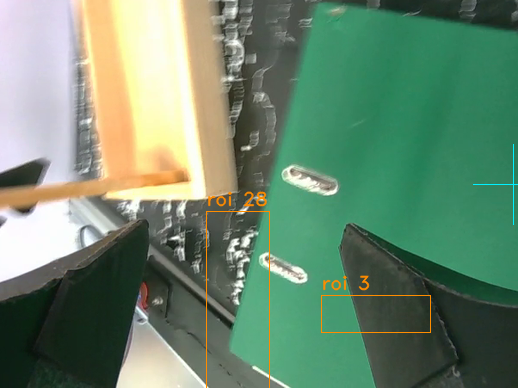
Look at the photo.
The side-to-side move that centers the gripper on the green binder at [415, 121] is 4.2 in to the right.
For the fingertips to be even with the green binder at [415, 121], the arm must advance 3.2 in.
